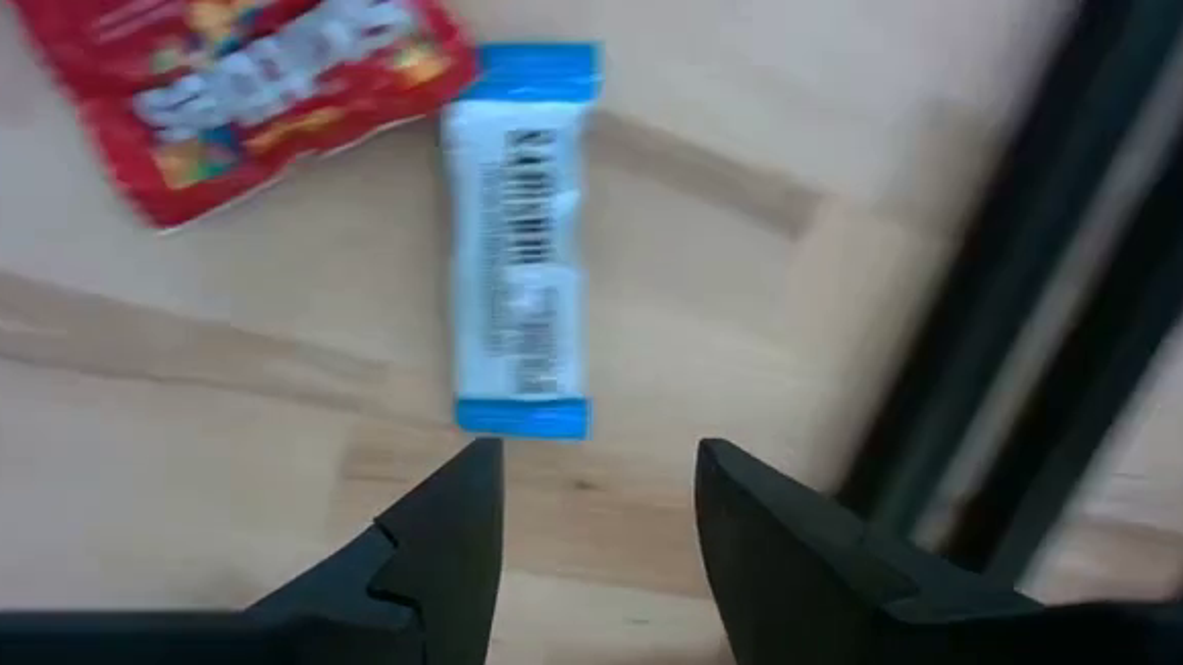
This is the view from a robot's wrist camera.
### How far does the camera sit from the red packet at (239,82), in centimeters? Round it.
Estimated at 13 cm.

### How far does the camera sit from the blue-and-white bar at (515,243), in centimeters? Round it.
Estimated at 16 cm.

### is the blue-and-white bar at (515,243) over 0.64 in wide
yes

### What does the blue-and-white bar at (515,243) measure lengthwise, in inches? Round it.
4 in.

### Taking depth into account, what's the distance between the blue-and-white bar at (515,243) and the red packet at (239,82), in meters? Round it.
About 0.06 m, straight-line.

